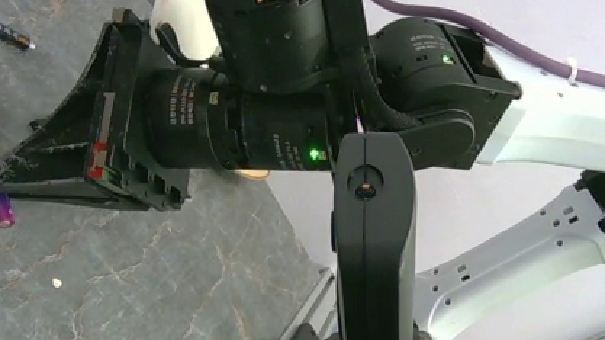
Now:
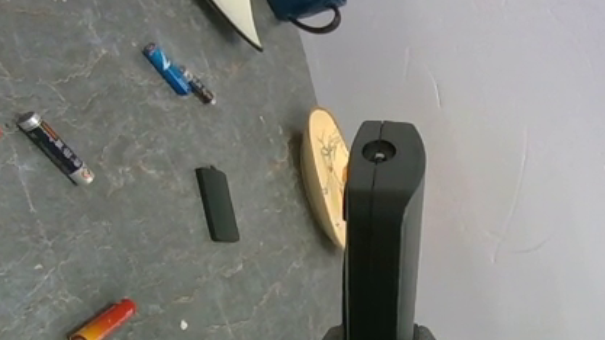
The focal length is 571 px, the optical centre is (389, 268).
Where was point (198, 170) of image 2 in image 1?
[33, 123]
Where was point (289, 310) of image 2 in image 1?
[189, 245]
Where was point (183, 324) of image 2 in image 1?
[56, 282]
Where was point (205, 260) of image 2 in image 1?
[68, 214]
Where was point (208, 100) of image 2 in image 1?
[26, 47]
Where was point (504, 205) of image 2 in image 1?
hidden
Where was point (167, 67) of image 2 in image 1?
out of view
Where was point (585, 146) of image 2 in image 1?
[463, 7]
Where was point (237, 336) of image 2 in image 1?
[128, 281]
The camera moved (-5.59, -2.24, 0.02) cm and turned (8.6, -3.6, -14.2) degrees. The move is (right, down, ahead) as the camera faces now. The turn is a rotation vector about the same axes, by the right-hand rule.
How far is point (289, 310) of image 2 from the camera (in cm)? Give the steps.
Match in image 1: (189, 245)
Lens distortion: small
Without the rotation = (189, 245) rotated by (-8.6, 3.6, 14.2) degrees = (229, 287)
Shift in x = 229 - 289 = -60 px
Pixels from centre = 229 - 389 = -160 px
Depth = (focal length · move right - pixels from centre · move ahead) / shift = (571 · (-5.59) - (-160) · 0.02) / (-60) = (-3191.89 - (-3.2)) / (-60) = -3188.69 / (-60) = 53.1 cm
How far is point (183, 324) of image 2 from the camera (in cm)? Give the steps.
Match in image 1: (56, 282)
Lens distortion: small
Without the rotation = (56, 282) rotated by (-8.6, 3.6, 14.2) degrees = (97, 290)
Shift in x = 97 - 183 = -86 px
Pixels from centre = 97 - 389 = -292 px
Depth = (focal length · move right - pixels from centre · move ahead) / shift = (571 · (-5.59) - (-292) · 0.02) / (-86) = (-3191.89 - (-5.84)) / (-86) = -3186.05 / (-86) = 37.0 cm
